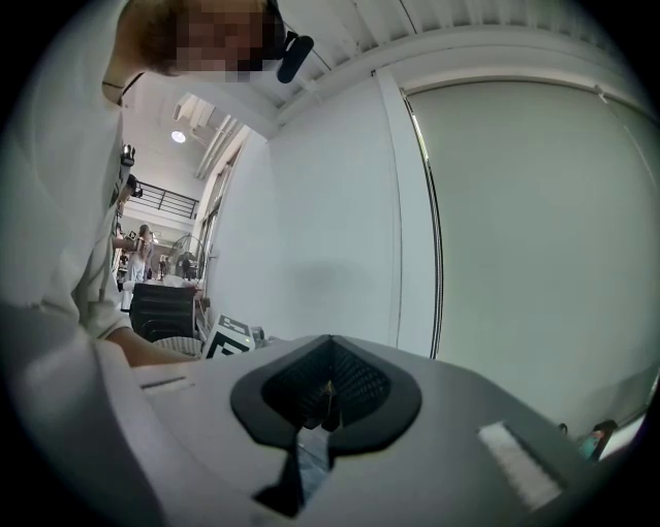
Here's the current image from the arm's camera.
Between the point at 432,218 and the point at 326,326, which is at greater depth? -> The point at 326,326.
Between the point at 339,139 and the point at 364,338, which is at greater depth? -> The point at 339,139.
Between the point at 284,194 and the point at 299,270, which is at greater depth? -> The point at 284,194.
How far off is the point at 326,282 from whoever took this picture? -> About 63.0 cm.
